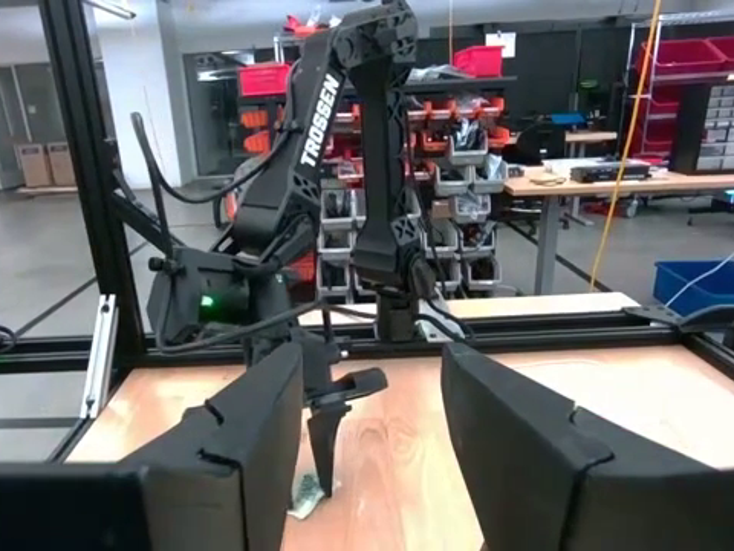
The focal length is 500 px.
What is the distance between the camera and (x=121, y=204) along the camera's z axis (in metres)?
0.552

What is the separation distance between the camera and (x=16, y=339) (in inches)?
25.68

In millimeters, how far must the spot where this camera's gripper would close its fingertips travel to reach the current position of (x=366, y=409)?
449

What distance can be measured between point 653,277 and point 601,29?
2614 mm

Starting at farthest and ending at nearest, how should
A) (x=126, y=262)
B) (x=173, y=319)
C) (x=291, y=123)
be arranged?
1. (x=126, y=262)
2. (x=291, y=123)
3. (x=173, y=319)

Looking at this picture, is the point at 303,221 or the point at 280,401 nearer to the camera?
the point at 280,401

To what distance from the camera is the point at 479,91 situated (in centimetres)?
218.0

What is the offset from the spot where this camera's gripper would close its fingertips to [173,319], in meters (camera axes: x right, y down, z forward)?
(-0.156, 0.016, 0.273)

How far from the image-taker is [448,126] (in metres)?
2.211

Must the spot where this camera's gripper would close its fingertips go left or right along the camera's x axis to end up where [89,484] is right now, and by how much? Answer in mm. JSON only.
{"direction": "left", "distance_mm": 20}

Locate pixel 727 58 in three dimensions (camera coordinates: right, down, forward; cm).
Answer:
(248.6, -150.4, 365.2)

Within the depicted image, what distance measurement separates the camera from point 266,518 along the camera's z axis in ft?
0.234

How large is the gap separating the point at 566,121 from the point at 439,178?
2755 millimetres

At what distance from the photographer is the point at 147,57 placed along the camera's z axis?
4660 mm

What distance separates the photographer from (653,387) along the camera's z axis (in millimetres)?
577

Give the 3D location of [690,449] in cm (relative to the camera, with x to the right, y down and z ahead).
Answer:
(29.7, 16.0, 48.0)

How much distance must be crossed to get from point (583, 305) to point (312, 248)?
0.511m

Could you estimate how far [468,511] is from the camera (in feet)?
1.332

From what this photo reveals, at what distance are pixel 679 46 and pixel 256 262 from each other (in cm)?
468.9

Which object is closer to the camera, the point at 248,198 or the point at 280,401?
the point at 280,401

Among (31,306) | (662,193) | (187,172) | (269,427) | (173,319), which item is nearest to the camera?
(269,427)

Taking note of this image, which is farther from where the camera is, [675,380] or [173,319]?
[675,380]

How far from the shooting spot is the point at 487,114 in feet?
7.150

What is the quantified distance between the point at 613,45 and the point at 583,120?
79.5 cm

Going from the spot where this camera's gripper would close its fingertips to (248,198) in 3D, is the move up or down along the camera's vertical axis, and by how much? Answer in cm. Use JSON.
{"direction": "up", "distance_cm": 9.2}

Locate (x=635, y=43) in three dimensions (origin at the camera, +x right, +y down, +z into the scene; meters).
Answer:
(2.340, -2.036, 4.541)

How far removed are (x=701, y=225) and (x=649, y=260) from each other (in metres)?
1.190
